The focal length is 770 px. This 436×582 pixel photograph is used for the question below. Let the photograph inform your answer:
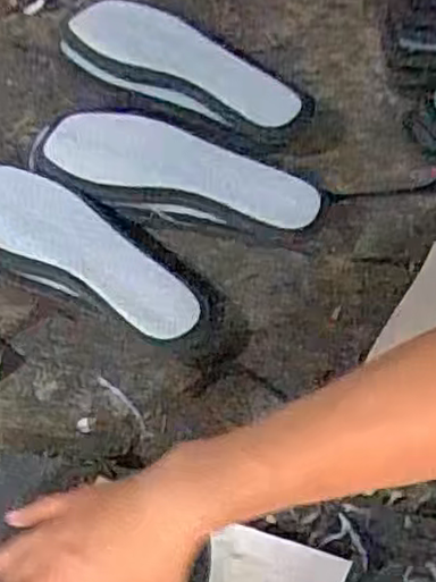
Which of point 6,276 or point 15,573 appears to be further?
point 6,276

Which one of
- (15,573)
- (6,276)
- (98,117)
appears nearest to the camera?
(15,573)

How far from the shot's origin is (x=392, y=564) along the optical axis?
0.510m

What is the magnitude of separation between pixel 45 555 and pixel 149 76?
0.470 meters

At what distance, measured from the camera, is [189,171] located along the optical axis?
67.2 cm

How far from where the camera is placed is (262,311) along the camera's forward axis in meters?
0.635

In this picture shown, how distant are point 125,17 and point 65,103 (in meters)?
0.093

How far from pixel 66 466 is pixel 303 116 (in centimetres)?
38.3

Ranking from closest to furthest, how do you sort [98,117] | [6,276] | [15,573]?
[15,573], [6,276], [98,117]

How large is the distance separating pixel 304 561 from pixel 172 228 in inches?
11.65

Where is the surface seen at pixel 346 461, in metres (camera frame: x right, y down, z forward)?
(0.064, 0.086, 0.386)

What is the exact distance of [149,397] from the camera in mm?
591

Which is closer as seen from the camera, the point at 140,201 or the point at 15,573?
the point at 15,573

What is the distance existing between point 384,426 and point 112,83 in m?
0.471

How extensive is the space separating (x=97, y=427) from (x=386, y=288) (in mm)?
266

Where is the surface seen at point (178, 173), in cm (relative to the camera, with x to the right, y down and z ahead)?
(-3.5, -9.6, 67.2)

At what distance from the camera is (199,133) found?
0.714 metres

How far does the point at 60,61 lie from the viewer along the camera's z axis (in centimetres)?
75.8

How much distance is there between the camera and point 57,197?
646 mm

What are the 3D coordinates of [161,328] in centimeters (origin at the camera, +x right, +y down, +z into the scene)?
(-4.3, 3.0, 58.7)

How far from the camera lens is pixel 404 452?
38.8 cm

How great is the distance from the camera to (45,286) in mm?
618
